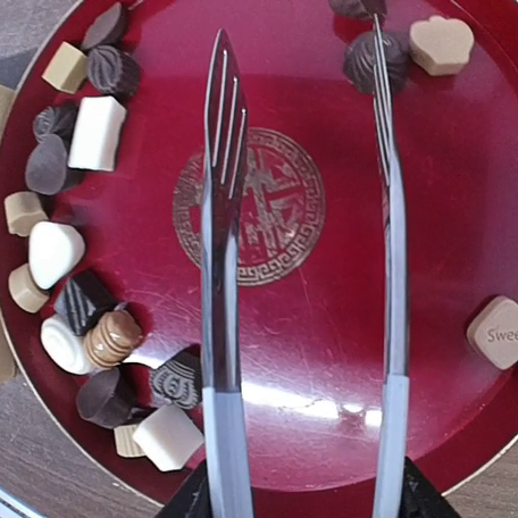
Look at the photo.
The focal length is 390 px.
### How far the fingers are from the red plate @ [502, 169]?
Approximately 140 mm.

### To get the tool pointing straight at the dark brown round chocolate @ [48, 175], which way do I go and by how much?
Needs 130 mm to the left and 65 mm up to point at the dark brown round chocolate @ [48, 175].

### Robot, how far forward along the gripper's pointing direction is the dark brown round chocolate @ [48, 175] from your fingertips?
Estimated 106 mm.

